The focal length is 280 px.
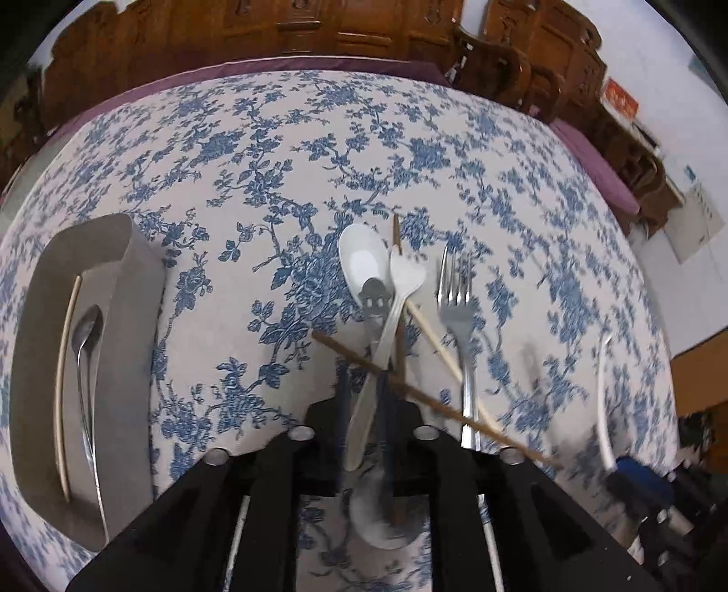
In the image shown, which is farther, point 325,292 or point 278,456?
point 325,292

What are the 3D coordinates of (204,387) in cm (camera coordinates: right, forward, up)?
(-9.6, 14.4, -4.7)

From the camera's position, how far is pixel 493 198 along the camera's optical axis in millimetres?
252

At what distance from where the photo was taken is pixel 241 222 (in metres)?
0.195

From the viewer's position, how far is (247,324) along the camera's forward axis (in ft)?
0.541

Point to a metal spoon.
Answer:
[86, 327]

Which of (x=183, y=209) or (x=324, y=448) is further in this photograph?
(x=183, y=209)

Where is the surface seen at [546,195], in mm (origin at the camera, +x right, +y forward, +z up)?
(235, 282, 147)

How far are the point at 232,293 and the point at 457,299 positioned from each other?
15.6cm

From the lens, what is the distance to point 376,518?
125 mm

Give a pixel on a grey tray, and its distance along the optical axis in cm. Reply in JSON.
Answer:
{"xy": [132, 292], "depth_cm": 12.3}

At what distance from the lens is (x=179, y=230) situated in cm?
18.6

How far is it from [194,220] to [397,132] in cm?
24.0

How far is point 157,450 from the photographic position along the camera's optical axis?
0.121m

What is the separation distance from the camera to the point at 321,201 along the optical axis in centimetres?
21.4

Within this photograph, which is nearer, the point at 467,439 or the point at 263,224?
the point at 467,439

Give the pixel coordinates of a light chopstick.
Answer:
(60, 366)

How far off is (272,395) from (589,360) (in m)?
0.262

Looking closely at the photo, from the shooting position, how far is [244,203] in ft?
0.666

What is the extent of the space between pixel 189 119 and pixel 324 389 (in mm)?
389
